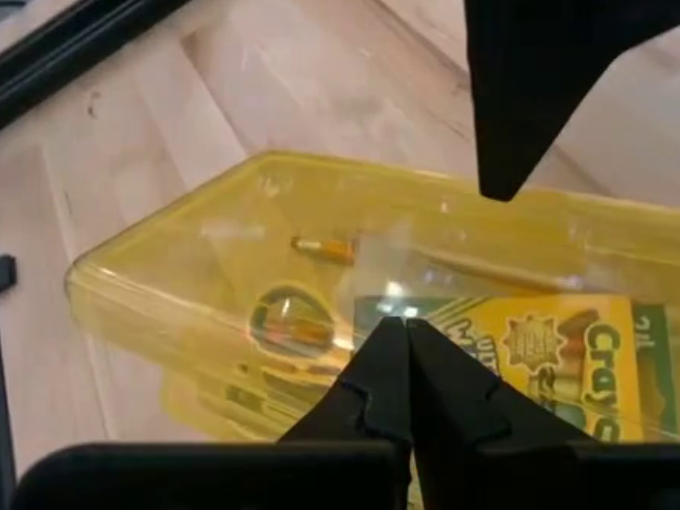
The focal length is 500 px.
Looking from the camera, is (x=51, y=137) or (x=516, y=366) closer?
(x=516, y=366)

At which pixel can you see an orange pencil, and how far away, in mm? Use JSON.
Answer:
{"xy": [327, 249], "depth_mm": 277}

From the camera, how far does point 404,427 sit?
0.203 feet

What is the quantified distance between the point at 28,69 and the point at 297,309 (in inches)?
14.81

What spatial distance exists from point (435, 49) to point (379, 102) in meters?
0.052

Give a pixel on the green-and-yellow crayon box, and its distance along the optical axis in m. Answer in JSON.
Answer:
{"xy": [567, 355], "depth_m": 0.201}

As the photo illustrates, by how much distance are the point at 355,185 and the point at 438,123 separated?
62 mm

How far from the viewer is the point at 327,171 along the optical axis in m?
0.306

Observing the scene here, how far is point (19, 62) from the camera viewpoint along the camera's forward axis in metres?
0.463

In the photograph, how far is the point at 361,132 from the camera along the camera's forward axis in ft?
1.023

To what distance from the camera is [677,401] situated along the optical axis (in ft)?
0.632

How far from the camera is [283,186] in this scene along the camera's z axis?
31.3 cm

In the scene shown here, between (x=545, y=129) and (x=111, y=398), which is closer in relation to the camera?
(x=545, y=129)

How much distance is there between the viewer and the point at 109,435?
270 mm

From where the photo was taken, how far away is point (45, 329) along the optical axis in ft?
1.057

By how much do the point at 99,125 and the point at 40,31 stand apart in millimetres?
141

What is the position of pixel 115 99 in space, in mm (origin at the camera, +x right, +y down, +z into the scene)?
(-185, -129, 419)

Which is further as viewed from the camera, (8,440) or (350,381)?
(8,440)

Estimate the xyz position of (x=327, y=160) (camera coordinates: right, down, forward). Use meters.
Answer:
(-0.007, -0.058, 0.308)
